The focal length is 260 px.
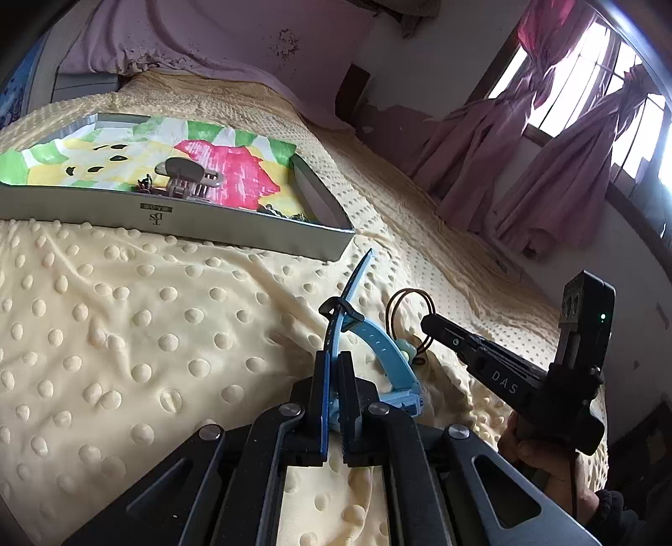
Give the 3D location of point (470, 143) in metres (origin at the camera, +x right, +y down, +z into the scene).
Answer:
(0.543, -0.590, 0.785)

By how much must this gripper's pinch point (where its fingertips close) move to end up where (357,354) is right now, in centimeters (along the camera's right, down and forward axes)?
(1.8, 0.7, 4.0)

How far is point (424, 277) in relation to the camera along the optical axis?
1.581 feet

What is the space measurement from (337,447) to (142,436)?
93 millimetres

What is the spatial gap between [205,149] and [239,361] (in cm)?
30.8

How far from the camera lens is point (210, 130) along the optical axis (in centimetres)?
28.9

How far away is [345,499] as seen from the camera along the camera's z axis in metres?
0.096

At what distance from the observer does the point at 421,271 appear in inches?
19.37

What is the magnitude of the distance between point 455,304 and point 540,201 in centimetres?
56.5

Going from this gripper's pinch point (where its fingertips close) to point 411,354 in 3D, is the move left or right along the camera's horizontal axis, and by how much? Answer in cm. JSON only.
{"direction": "right", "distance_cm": 6.1}

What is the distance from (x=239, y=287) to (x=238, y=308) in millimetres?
17

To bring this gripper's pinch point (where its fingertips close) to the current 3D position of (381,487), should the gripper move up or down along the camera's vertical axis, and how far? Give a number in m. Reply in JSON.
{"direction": "down", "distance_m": 0.069}

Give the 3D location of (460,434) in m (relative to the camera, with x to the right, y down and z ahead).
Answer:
(0.036, 0.040, 0.059)

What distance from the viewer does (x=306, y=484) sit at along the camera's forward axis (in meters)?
0.092

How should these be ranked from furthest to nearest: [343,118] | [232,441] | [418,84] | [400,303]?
1. [343,118]
2. [418,84]
3. [400,303]
4. [232,441]

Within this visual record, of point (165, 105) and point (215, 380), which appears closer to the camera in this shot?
point (215, 380)

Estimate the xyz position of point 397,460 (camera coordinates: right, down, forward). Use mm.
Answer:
(16, 40, 51)

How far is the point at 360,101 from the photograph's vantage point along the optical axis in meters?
1.446

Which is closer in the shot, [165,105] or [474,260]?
[165,105]

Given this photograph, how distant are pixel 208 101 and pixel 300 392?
34.08 inches

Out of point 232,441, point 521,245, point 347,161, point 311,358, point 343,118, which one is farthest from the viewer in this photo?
point 343,118

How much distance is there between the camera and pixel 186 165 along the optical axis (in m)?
0.148

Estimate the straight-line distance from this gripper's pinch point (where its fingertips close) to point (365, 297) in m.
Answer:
0.095

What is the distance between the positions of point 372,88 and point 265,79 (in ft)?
2.920

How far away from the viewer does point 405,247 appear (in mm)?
543

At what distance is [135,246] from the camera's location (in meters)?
0.129

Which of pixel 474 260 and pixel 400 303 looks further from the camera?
pixel 474 260
